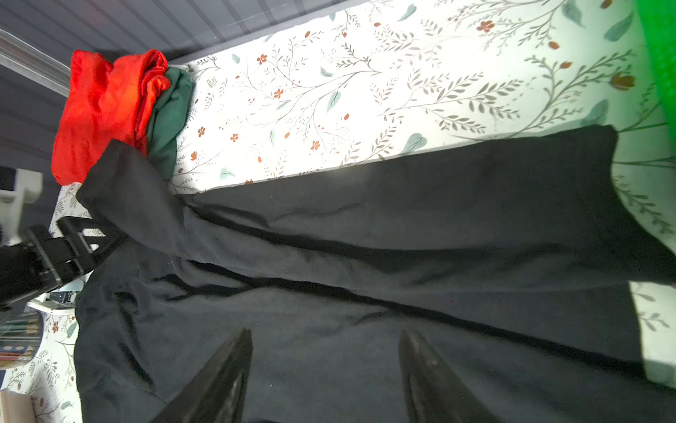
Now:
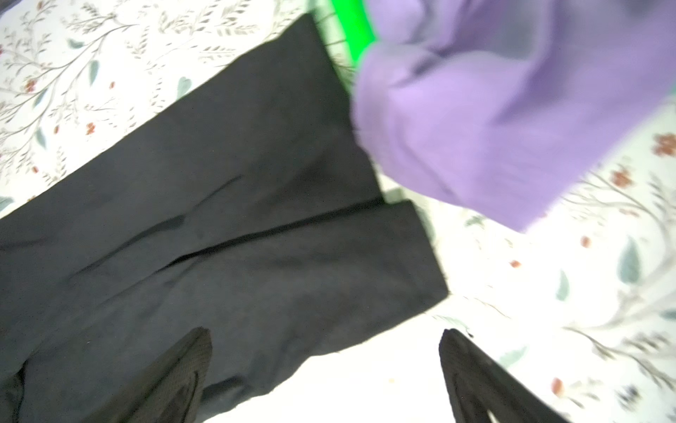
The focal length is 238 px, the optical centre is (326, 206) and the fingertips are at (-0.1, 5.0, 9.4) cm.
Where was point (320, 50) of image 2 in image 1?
[607, 165]
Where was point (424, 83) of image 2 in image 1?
out of view
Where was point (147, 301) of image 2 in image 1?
[325, 322]
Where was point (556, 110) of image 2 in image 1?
out of view
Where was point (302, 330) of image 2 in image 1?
out of view
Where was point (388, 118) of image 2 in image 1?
out of view
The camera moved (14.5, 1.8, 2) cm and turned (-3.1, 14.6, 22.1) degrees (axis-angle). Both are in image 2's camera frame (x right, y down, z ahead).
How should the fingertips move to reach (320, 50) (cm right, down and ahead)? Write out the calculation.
Same point in image 1: (607, 165)
Lens distortion: small
Corrected for the turn = (607, 165) rotated by (3.1, -14.6, -22.1) degrees = (469, 88)
Shift in x = 469 - 320 = 149 px
Pixels from centre = 469 - 326 = 143 px
Depth = (focal length × move right - pixels from centre × move ahead) / shift = (238 × 14.5 - 143 × 2) / 149 = (3451 - 286) / 149 = 3165 / 149 = 21.2 cm
Right of the camera ≈ -0.5 cm
Down from the camera ≈ -13.0 cm
Offset = (right, down, depth) - fingertips = (-0.5, -13.0, 21.2) - (-0.1, 5.0, 9.4) = (-0.4, -18.0, 11.8) cm
Would the fingertips close on that exact spot? no
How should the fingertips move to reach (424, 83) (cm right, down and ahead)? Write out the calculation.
Same point in image 1: out of view, so can't triangulate
Depth by eye ≈ 8.7 cm
Right of the camera ≈ 3.6 cm
Down from the camera ≈ -4.2 cm
Offset = (right, down, depth) - fingertips = (3.6, -4.2, 8.7) - (-0.1, 5.0, 9.4) = (3.7, -9.2, -0.7) cm
Would the fingertips close on that exact spot? no
